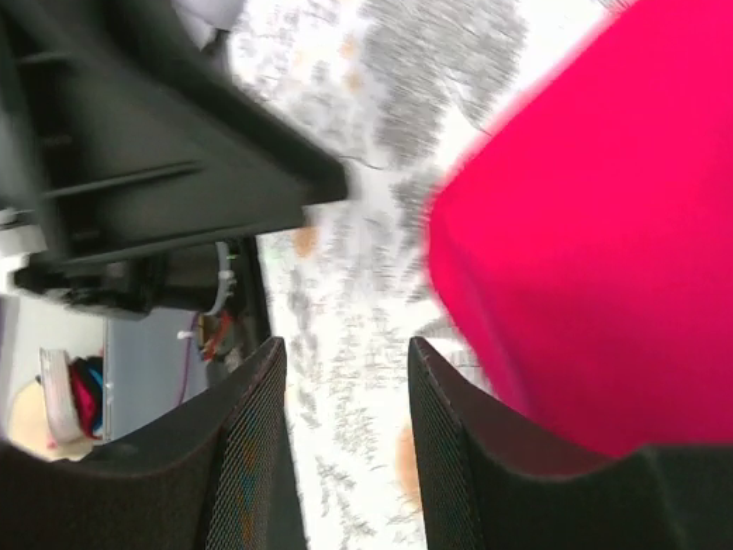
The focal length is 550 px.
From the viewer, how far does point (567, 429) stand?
158mm

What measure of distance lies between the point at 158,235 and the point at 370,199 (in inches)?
5.87

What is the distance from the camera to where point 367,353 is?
0.289m

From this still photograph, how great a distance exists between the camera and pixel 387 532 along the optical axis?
25.8cm

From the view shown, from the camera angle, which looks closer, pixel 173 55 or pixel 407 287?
pixel 173 55

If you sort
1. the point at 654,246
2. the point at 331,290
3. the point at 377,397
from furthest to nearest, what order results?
the point at 331,290 → the point at 377,397 → the point at 654,246

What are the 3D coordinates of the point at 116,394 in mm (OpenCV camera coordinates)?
(-362, 173, 783)

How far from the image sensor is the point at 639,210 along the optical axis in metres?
0.145

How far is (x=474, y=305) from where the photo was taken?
188 mm

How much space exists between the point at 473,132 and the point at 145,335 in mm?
558

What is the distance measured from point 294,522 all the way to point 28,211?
0.237 meters

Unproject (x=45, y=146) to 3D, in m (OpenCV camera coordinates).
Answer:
(-0.098, -0.039, 0.165)

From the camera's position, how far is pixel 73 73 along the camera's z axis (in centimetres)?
16.4

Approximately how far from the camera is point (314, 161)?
198 mm

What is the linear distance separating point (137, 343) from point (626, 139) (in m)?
0.684

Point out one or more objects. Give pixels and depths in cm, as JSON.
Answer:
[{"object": "red cloth", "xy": [646, 258], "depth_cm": 14.3}]

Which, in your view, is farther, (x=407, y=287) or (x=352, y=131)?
(x=352, y=131)

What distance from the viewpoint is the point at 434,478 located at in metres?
0.099
